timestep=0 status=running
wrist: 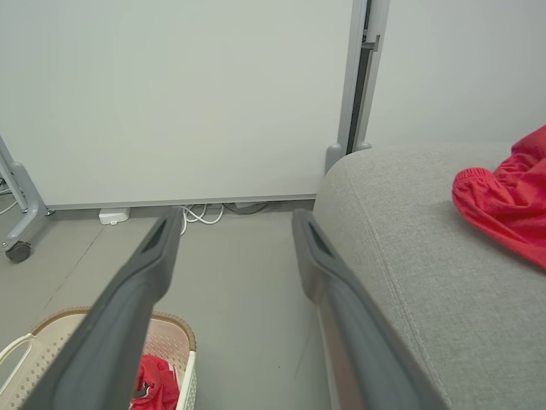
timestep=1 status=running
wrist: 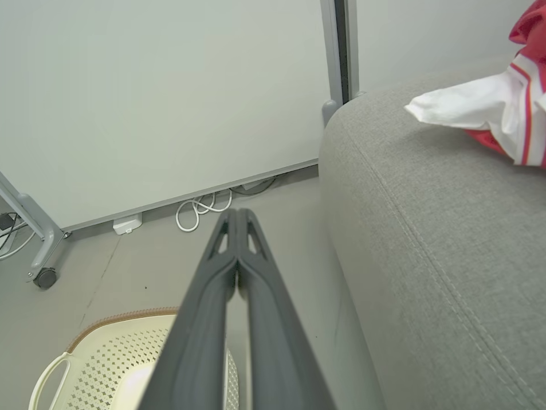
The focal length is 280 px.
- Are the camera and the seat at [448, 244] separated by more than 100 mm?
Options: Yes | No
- Yes
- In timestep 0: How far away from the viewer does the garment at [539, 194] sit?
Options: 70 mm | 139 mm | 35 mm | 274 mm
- 274 mm
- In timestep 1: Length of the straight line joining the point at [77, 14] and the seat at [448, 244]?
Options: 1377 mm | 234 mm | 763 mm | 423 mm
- 763 mm
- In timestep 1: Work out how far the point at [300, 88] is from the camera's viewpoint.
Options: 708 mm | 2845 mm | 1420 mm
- 708 mm
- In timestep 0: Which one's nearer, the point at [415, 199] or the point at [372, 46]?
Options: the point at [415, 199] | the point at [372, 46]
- the point at [415, 199]
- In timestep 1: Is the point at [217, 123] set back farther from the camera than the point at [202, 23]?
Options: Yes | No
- Yes
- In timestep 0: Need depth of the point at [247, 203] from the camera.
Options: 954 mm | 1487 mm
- 954 mm
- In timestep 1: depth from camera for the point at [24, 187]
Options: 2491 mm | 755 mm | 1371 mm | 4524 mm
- 755 mm
